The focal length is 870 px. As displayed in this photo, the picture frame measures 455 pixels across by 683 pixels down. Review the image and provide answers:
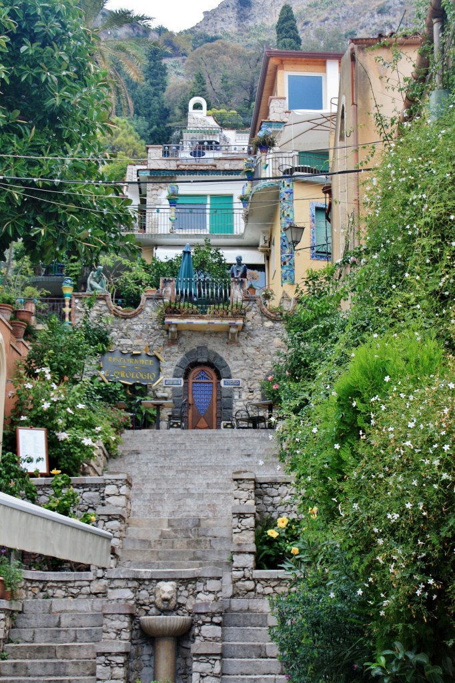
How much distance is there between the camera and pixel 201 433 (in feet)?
61.8

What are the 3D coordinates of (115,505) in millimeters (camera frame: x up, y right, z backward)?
(-2383, -1619, -12641)

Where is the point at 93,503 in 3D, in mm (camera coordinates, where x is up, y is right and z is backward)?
(-2521, -2076, -13539)

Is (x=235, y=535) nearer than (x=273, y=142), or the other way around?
(x=235, y=535)

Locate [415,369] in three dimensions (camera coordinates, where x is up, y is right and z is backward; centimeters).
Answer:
(-23, 155, -718)

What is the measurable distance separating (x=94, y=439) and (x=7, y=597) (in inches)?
192

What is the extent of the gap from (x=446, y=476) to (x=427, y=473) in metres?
0.18

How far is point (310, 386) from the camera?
9.70 metres

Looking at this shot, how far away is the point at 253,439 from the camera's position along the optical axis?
18.1m

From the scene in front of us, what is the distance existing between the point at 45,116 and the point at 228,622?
28.4 feet

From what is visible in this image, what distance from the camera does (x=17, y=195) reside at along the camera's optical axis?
1345 cm

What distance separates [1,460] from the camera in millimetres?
13664

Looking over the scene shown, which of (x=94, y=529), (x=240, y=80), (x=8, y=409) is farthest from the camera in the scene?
(x=240, y=80)

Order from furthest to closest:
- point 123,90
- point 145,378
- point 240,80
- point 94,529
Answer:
1. point 240,80
2. point 123,90
3. point 145,378
4. point 94,529

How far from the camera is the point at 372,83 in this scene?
1571cm

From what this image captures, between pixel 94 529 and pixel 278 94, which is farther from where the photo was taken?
pixel 278 94

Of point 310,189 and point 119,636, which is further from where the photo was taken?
point 310,189

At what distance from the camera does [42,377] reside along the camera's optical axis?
16906mm

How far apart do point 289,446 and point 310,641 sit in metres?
2.16

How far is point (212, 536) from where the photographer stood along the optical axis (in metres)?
12.9

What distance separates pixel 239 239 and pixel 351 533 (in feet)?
82.2

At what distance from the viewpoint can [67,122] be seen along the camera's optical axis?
1462 cm

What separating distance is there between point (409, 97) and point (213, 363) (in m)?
12.4
